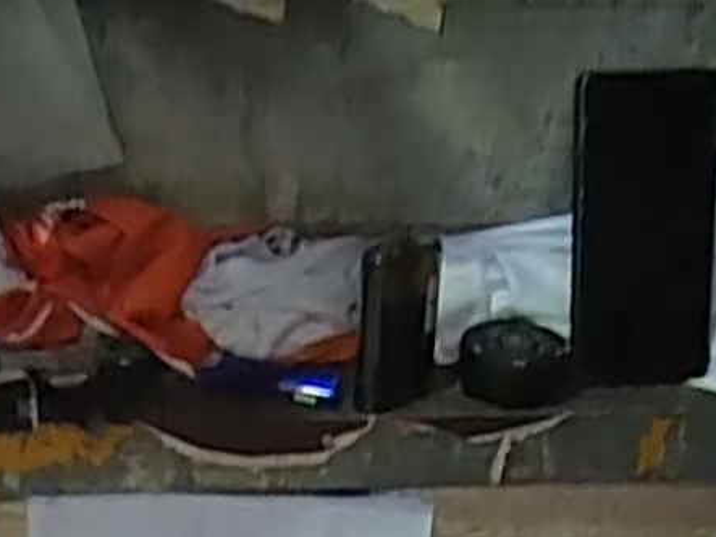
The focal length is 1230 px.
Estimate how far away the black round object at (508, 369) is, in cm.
66.9
